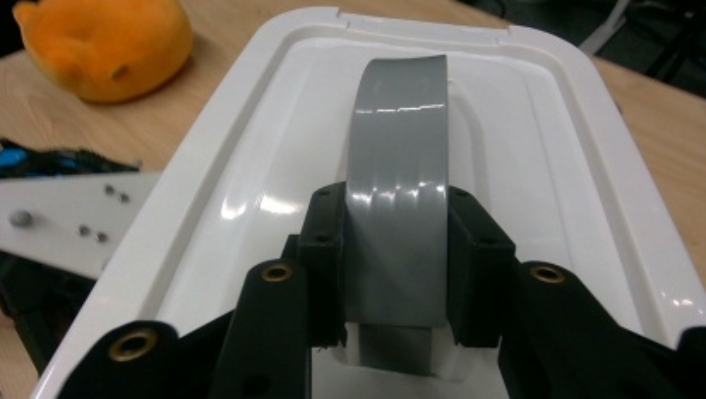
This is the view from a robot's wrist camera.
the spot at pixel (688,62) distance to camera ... 1479 millimeters
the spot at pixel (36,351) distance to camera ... 170 millimeters
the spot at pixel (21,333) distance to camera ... 172 millimeters
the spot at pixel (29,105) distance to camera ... 387 millimeters
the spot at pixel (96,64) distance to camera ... 341 millimeters
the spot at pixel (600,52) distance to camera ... 1519 millimeters
